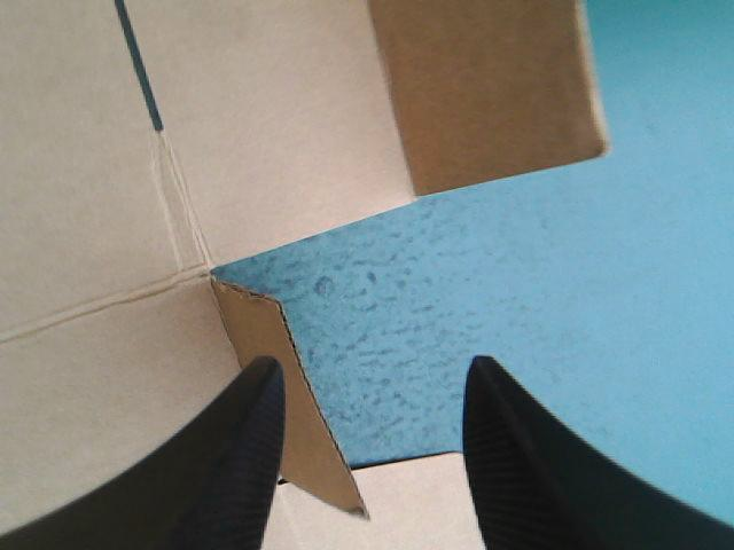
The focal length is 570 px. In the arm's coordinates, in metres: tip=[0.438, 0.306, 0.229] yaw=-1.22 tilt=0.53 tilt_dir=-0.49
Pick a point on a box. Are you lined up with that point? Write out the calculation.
Box: pixel (185, 138)
Going straight down, the gripper lands at: (269, 331)
Gap right in the image ≈ -0.025 m
Gap up in the image ≈ 0.073 m
Image right, in the arm's axes = (cos(yaw), sin(yaw)) = (cos(-1.22), sin(-1.22)) = (0.344, -0.939)
Image up, in the arm's axes = (-sin(yaw), cos(yaw)) = (0.939, 0.344)
Move = gap right × image right + gap up × image up = -0.025 × (0.344, -0.939) + 0.073 × (0.939, 0.344) = (0.060, 0.049) m
New position = tip + move = (0.438, 0.306) + (0.060, 0.049) = (0.498, 0.355) m
Distance to move = √(0.060² + 0.049²) = 0.077 m
Lined up (within 0.02 m)? 0.077 ≥ 0.02, so no
